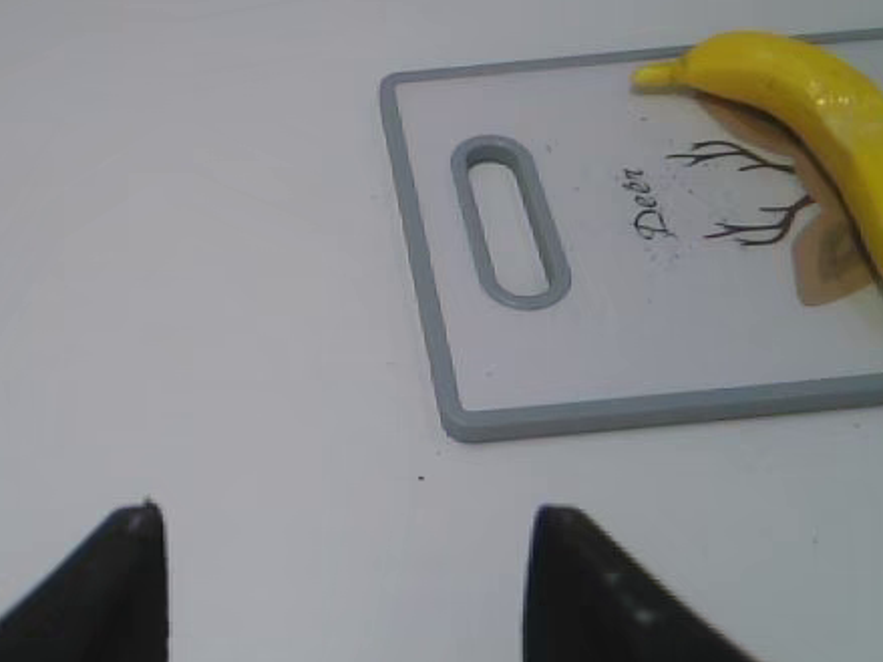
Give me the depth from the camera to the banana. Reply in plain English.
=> The camera sees the banana at a depth of 46.2 cm.
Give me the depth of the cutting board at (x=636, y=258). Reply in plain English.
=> The camera sees the cutting board at a depth of 43.8 cm.
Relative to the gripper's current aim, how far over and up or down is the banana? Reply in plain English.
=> The gripper is lined up with the banana once it moves 21.6 cm right and 1.2 cm up.
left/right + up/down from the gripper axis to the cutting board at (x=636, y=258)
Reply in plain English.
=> To line the gripper up with the cutting board at (x=636, y=258) in its own frame, it should move 13.3 cm right and 5.6 cm down.
